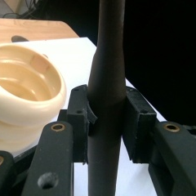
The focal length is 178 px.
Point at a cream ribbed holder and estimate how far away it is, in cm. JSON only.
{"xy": [13, 98], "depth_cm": 15.6}
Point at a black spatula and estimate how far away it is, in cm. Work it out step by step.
Position in the image: (108, 73)
Endpoints: (87, 98), (125, 98)
Apparent size = 125 − 87 = 38 px
True size ≈ 1.9 cm
Distance = focal length × true size ÷ apparent size = 178 × 1.9 ÷ 38 = 8.9 cm
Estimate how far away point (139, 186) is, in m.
0.314
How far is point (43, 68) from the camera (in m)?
0.230
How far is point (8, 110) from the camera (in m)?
0.157
